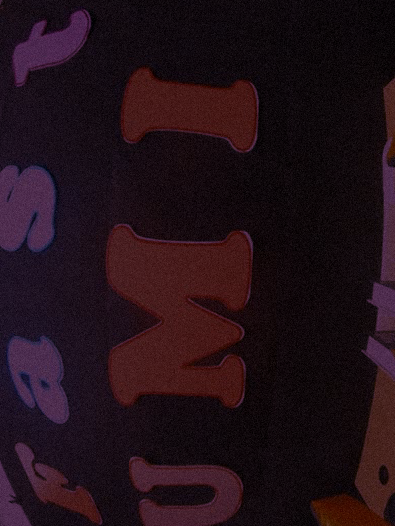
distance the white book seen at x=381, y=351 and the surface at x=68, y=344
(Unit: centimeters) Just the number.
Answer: 63.5
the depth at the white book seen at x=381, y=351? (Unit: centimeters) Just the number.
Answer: 32.8
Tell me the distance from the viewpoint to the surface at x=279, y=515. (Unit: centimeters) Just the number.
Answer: 64.8
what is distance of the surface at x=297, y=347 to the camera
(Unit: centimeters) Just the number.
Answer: 62.0
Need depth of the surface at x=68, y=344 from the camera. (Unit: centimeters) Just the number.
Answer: 62.2
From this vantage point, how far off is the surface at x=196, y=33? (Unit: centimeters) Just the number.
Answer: 58.6
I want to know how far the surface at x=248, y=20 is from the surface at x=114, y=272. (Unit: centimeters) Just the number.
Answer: 62.4
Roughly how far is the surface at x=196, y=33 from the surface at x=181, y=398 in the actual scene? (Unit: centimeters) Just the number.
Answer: 76.2
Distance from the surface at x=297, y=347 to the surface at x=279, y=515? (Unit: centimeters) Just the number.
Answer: 49.7
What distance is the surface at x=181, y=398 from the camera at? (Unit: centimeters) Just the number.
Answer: 62.1
